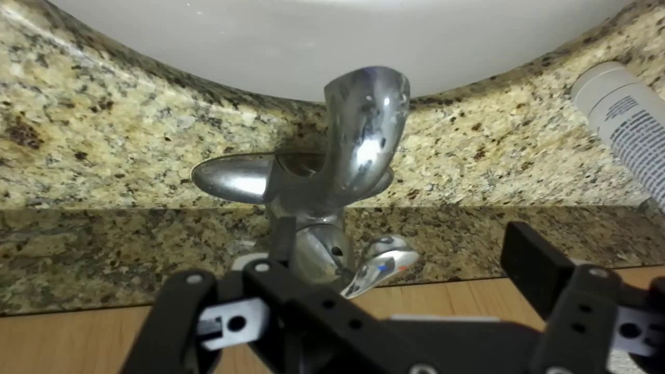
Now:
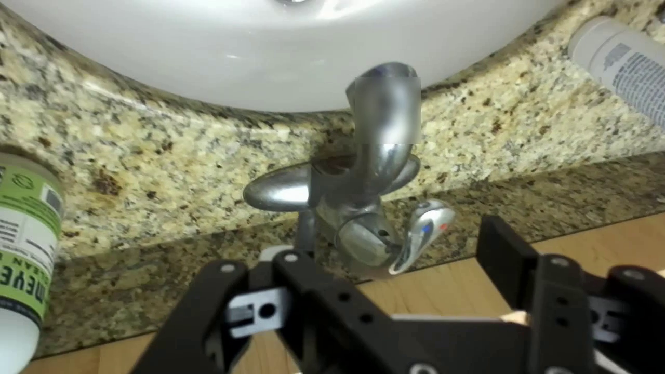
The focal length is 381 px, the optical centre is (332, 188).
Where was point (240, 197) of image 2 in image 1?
[188, 176]
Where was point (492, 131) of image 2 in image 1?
[475, 157]
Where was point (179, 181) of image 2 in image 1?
[117, 146]
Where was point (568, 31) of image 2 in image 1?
[577, 71]
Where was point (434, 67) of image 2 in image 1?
[429, 77]
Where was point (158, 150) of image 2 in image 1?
[93, 108]
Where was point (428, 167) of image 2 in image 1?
[401, 181]
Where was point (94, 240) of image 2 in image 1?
[5, 194]
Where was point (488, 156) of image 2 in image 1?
[464, 181]
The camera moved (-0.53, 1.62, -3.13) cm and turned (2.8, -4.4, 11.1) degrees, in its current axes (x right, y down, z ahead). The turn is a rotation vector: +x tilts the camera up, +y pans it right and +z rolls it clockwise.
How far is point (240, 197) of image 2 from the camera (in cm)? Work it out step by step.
In image 1: (188, 176)
Lens distortion: small
Corrected for the turn = (188, 176) rotated by (-2.8, 4.4, -11.1) degrees = (222, 219)
Shift in y = 219 − 197 = 22 px
Pixels from centre = 219 − 188 = 31 px
Depth = (focal length × move down − pixels from centre × move ahead) ÷ shift = (381 × 1.62 − 31 × (-3.13)) ÷ 22 = (617.22 − (-97.03)) ÷ 22 = 714.25 ÷ 22 = 32.5 cm
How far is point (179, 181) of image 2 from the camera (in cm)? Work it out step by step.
In image 1: (117, 146)
Lens distortion: small
Corrected for the turn = (117, 146) rotated by (-2.8, 4.4, -11.1) degrees = (152, 204)
Shift in x = 152 − 179 = -27 px
Pixels from centre = 152 − 332 = -180 px
Depth = (focal length × move right − pixels from centre × move ahead) ÷ shift = (381 × (-0.53) − (-180) × (-3.13)) ÷ (-27) = (-201.93 − 563.4) ÷ (-27) = -765.33 ÷ (-27) = 28.3 cm
